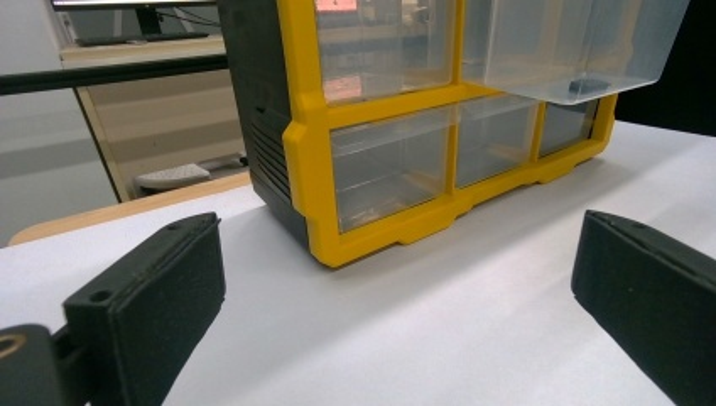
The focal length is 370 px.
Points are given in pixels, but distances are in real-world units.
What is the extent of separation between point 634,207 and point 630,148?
0.589ft

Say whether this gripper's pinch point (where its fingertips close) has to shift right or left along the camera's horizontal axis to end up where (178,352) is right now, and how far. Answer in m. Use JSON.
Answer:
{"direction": "left", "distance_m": 0.046}

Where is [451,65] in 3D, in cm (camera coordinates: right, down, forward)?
(7.0, -10.4, 27.6)

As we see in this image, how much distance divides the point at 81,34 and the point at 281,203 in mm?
1982

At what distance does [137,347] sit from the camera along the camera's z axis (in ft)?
0.20

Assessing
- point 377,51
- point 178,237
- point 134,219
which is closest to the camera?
point 178,237

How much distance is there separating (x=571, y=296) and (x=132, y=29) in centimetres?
206.9

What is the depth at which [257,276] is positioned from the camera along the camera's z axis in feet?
0.91

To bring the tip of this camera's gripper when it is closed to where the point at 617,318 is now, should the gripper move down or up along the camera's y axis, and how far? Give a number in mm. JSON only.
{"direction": "down", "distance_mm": 18}

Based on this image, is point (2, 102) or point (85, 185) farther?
point (85, 185)

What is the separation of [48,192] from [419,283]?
4.524ft

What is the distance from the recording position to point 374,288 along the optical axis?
25.9 centimetres

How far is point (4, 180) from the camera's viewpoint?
1.10 metres

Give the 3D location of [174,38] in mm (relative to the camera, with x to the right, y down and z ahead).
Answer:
(-716, -643, 1417)

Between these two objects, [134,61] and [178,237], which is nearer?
[178,237]

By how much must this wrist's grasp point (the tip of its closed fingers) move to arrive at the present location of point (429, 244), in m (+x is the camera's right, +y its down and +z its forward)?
(0.049, 0.026, 0.190)

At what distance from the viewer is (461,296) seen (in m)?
0.25

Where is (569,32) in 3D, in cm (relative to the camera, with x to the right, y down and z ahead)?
(12.4, -10.0, 21.3)

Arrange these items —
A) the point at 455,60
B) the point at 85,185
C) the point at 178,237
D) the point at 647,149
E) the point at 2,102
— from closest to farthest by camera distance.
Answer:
the point at 178,237 → the point at 455,60 → the point at 647,149 → the point at 2,102 → the point at 85,185

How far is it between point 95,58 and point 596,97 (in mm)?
1349

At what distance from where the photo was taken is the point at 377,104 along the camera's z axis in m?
0.25

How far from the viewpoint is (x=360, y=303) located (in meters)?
0.25

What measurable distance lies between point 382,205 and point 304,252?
7.5cm

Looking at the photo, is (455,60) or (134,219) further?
(134,219)

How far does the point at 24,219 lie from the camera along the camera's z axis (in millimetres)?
1155

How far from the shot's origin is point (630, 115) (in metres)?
0.81

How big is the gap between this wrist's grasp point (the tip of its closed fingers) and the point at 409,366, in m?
0.12
